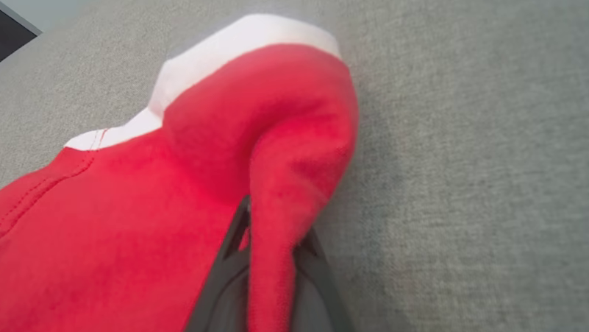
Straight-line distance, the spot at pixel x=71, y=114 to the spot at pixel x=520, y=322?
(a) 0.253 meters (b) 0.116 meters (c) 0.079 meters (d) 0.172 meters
(a) 0.253 meters
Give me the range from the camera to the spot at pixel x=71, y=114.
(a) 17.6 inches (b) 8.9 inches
(b) 8.9 inches
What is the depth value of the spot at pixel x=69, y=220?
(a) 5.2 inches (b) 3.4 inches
(a) 5.2 inches
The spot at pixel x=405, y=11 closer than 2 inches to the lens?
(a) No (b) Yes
(a) No
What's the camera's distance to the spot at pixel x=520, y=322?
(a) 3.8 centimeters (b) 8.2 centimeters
(b) 8.2 centimeters
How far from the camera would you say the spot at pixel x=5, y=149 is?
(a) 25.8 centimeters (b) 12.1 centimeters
(a) 25.8 centimeters
